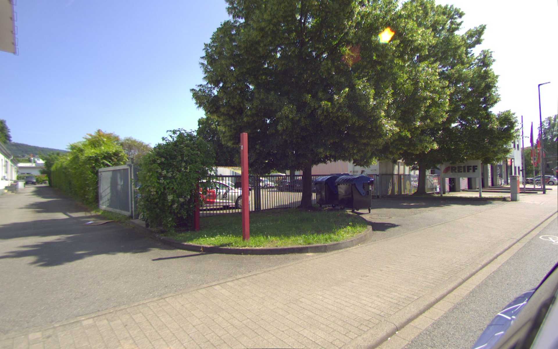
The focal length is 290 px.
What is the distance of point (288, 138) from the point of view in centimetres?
819

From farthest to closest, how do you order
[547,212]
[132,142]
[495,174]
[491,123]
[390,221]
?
[495,174] > [132,142] > [491,123] > [547,212] > [390,221]

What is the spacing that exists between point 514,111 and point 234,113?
15149 millimetres

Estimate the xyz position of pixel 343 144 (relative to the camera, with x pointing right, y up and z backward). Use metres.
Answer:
(1.79, 0.67, -7.61)

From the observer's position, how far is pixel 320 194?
42.8ft

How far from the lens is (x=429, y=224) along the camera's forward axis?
8179 millimetres

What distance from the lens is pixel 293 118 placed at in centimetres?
789

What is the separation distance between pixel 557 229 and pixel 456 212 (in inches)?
121

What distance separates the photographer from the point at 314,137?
27.2 feet

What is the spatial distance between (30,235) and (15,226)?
191 cm

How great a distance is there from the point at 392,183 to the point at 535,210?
28.2ft

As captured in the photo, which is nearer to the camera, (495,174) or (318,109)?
(318,109)

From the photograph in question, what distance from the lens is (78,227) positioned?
25.8ft

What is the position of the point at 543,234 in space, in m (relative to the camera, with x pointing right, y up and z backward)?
(6.81, -1.55, -7.33)

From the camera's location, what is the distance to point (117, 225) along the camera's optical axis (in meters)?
8.04

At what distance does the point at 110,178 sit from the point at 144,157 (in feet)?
17.9

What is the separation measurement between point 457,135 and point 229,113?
50.9ft

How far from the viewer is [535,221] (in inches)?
353

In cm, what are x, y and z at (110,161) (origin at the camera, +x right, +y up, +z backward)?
(-710, 41, -1246)

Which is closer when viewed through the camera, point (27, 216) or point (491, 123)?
point (27, 216)

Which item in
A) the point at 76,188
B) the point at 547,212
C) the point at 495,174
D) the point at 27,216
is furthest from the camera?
the point at 495,174

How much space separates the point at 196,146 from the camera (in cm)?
706

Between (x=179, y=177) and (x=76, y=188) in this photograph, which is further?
(x=76, y=188)
